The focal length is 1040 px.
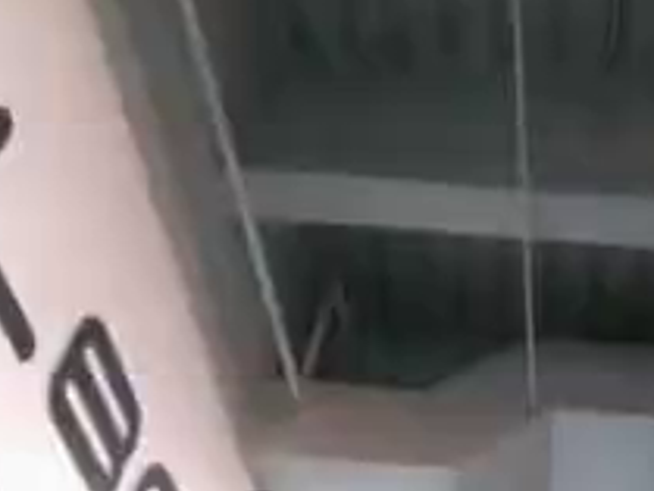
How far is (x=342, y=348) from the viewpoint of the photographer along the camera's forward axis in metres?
1.122

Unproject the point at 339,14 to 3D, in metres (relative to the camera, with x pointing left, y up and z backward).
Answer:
(-0.014, 0.200, -0.907)

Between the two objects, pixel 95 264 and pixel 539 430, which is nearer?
pixel 95 264

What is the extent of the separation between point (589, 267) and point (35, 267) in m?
0.526

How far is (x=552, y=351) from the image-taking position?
41.31 inches

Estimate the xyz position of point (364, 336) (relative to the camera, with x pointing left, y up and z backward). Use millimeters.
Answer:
(-44, -99, -1132)

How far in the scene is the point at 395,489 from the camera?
3.368ft

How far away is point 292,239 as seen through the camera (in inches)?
40.12

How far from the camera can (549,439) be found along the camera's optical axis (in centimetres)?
103.3

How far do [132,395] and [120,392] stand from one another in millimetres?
24

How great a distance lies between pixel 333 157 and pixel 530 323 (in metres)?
0.273

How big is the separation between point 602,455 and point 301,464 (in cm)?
30.4

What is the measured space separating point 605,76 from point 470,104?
0.379 feet

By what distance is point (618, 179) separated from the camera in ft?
2.630

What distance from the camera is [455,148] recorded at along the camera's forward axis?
85.0cm

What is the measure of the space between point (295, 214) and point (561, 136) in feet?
0.766

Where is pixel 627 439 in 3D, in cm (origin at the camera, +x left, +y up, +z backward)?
(-29.8, -19.1, -99.3)

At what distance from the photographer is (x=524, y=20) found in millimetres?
838

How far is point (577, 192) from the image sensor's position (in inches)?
31.74

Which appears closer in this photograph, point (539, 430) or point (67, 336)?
point (67, 336)
